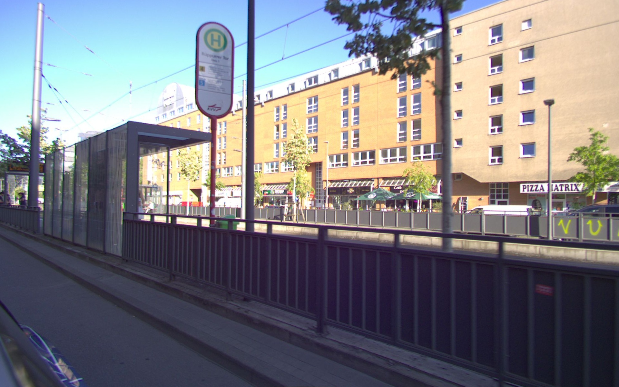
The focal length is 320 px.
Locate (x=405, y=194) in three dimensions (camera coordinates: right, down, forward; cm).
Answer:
(887, 15, 2829)

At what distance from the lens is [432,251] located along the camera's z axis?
405 inches

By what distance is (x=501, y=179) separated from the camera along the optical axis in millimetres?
28761

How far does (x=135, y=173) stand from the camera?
6.25 m

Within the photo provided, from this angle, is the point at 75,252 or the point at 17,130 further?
the point at 17,130

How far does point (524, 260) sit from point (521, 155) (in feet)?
77.8

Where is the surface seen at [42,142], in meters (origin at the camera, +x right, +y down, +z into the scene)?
(-13.31, -2.45, 16.32)

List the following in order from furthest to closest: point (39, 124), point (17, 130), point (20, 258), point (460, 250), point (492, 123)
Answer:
point (492, 123)
point (17, 130)
point (39, 124)
point (460, 250)
point (20, 258)

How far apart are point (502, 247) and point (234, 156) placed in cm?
5072

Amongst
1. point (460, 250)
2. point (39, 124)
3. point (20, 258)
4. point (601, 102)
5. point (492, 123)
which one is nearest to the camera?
point (20, 258)

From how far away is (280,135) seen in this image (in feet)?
160

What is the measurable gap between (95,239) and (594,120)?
32872mm

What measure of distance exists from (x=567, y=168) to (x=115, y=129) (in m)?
31.4

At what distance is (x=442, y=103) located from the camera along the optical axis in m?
2.88

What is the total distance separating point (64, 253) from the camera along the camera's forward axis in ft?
26.6

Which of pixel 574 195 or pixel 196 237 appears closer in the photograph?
pixel 196 237

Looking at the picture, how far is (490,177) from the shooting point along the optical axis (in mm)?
29351

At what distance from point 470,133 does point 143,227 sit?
31.8 metres

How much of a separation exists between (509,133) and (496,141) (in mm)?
1182

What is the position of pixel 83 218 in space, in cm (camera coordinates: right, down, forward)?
(-581, 66, 846)

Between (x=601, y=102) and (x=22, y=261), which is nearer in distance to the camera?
(x=22, y=261)

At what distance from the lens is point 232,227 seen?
18.3 m

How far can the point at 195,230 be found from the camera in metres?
18.6
